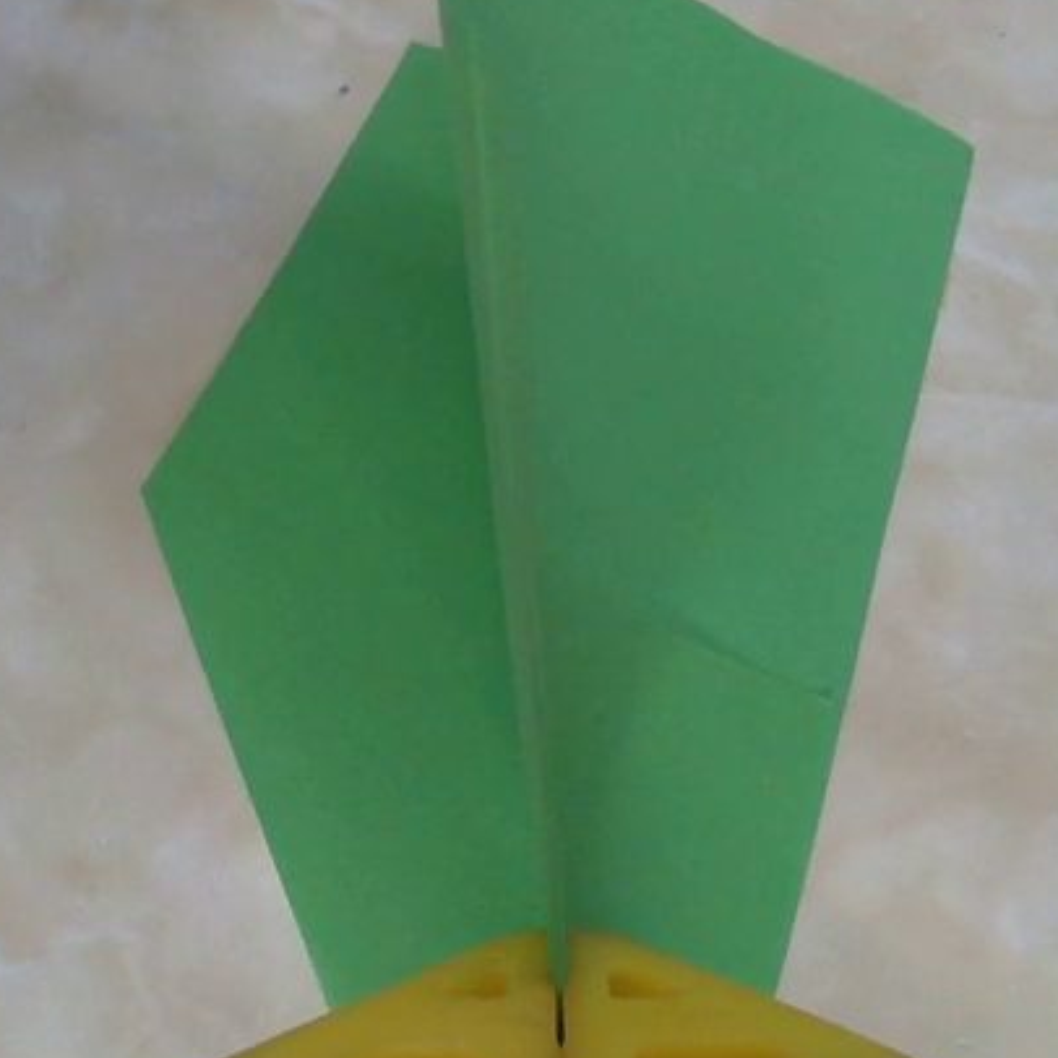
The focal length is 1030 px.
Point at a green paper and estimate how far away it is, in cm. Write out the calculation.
Pixel: (626, 452)
Edge pixels: (193, 413), (870, 573)
Span in pixels = √((870 − 193)² + (573 − 413)²) = 696 px
Actual span ≈ 9.7 cm
Depth = focal length × actual span ÷ span in pixels = 1030 × 9.7 ÷ 696 = 14.4 cm
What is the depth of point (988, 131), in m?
0.17
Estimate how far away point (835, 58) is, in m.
0.17
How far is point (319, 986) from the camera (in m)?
0.11
